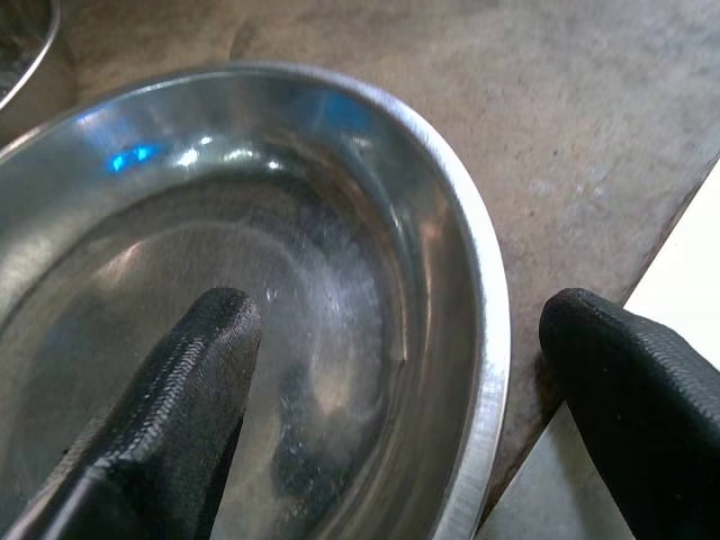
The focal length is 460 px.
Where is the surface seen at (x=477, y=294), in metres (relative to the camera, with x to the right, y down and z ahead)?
(0.023, 0.006, 0.091)

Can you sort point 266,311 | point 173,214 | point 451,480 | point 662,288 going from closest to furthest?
point 451,480 < point 662,288 < point 266,311 < point 173,214

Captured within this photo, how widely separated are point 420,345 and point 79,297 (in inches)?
4.62

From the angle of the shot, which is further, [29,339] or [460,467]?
[29,339]

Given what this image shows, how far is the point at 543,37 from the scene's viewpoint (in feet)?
0.557

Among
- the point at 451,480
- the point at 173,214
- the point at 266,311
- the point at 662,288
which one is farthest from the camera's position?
the point at 173,214

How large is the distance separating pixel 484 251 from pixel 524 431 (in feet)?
0.131

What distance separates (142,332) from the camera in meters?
0.139

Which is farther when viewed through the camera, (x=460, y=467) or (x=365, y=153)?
(x=365, y=153)

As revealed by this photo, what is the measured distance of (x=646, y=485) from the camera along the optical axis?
6.7cm

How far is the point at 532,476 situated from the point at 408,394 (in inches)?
1.20

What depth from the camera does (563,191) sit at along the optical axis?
0.131m

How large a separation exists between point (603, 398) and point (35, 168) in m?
0.179

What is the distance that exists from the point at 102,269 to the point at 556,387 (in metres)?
0.147

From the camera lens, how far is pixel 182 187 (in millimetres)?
164

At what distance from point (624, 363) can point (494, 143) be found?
0.094 m

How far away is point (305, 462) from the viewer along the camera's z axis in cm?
10.6

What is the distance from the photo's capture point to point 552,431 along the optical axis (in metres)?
0.095

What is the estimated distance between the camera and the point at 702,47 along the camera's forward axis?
0.149 metres

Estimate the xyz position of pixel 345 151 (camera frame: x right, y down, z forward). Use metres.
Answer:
(-0.005, -0.035, 0.141)

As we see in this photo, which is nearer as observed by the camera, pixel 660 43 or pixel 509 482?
pixel 509 482

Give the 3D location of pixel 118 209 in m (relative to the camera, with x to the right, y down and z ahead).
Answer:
(-0.089, -0.020, 0.164)

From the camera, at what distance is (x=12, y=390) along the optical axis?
136 mm
